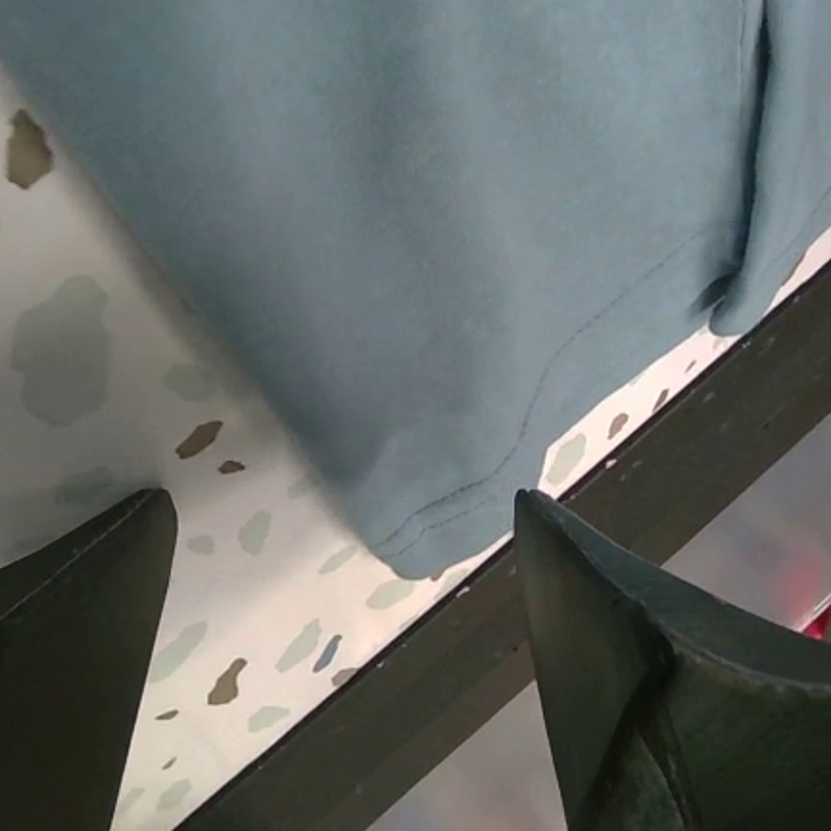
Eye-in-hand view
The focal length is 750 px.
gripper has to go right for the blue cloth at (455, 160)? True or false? true
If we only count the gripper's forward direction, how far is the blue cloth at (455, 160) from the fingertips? approx. 0.046 m
